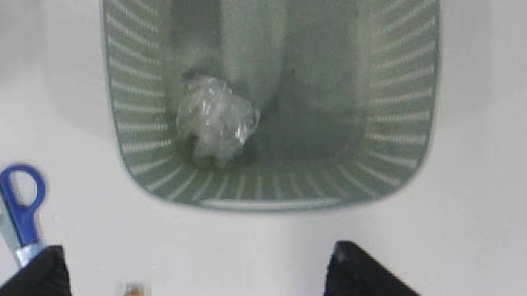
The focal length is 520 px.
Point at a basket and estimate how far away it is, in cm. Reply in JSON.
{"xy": [388, 86], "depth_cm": 29.7}
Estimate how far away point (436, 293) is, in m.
0.324
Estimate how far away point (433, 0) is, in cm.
24.5
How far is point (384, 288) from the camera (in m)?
0.094
